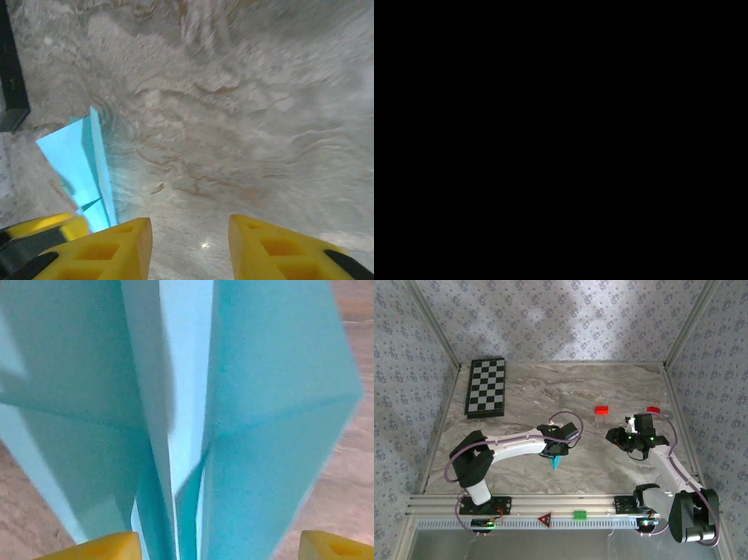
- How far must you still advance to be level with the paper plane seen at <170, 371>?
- 0.024 m
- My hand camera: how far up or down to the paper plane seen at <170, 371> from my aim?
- 0.038 m up
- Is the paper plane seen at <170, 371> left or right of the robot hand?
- left
